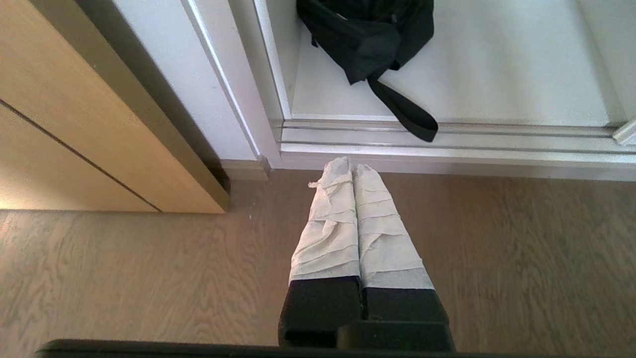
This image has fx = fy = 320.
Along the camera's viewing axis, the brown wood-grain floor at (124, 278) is seventy centimetres out.
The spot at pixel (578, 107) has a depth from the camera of seventy-four centimetres.
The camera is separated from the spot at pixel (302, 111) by seventy-seven centimetres.
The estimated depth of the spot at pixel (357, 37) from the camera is seventy-two centimetres.
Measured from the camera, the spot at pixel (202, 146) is seventy centimetres away.
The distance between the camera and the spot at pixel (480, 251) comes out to seventy centimetres.
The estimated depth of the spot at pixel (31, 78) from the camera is thirty-seven centimetres.
